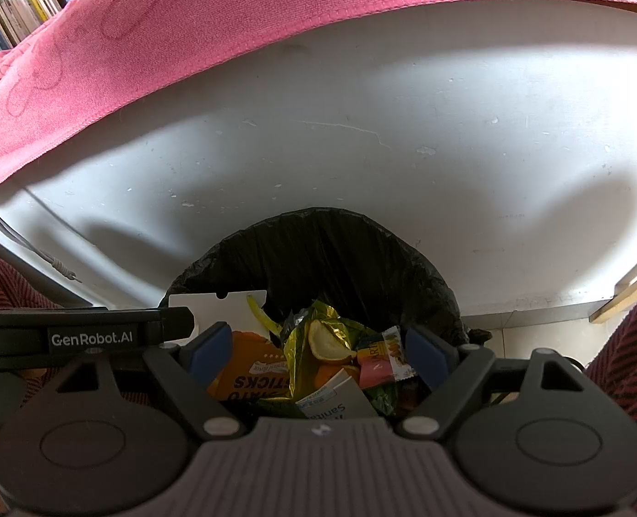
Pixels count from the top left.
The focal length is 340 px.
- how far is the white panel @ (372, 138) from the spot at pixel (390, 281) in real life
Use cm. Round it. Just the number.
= 13
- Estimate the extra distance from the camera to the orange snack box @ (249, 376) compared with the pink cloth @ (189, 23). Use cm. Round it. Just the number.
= 16
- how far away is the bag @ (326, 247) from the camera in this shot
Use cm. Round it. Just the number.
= 35
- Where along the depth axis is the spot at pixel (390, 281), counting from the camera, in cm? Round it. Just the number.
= 31
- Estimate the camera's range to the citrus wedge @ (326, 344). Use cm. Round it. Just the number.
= 38
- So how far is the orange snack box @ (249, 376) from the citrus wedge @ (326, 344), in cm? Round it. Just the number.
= 12
